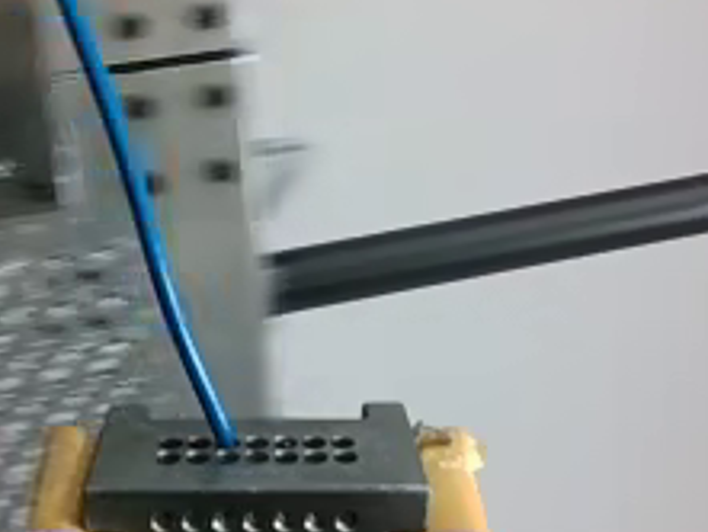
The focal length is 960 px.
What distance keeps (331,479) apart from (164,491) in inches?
0.76

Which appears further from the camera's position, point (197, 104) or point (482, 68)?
point (482, 68)

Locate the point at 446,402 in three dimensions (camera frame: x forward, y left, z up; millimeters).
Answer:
(490, -47, -69)

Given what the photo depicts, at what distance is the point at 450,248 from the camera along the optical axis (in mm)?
470

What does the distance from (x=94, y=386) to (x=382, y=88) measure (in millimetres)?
186

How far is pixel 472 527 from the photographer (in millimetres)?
115

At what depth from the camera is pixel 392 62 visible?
1.464 feet

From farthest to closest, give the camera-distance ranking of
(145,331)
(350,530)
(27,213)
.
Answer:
(145,331) → (27,213) → (350,530)

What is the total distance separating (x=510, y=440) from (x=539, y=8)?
0.213m

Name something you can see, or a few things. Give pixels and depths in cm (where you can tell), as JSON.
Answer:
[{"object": "black rod", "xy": [594, 219], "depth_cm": 48.9}, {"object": "blue cable", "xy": [126, 174]}, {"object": "black connector", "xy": [254, 504], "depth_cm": 10.9}]

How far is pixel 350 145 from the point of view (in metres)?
0.450

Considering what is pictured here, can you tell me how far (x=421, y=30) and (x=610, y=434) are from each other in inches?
9.28

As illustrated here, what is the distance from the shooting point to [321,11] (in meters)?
0.429

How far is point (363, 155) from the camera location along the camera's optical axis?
0.453 m

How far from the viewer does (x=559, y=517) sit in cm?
53.0

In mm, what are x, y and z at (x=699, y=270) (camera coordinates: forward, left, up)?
(517, -175, -3)

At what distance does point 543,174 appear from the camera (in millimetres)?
486
